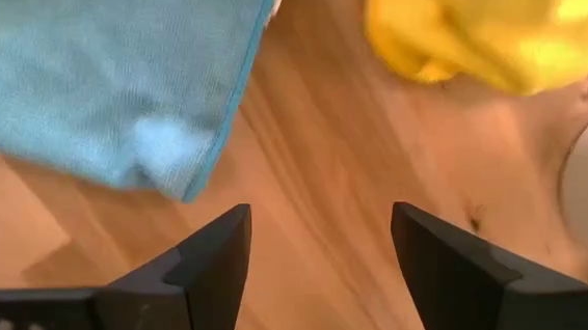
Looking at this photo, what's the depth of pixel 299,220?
17.7 cm.
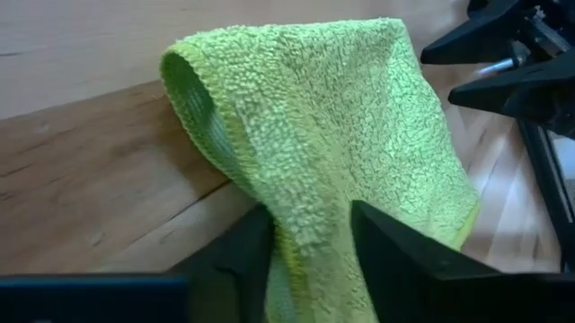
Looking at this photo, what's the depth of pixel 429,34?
25.8 cm.
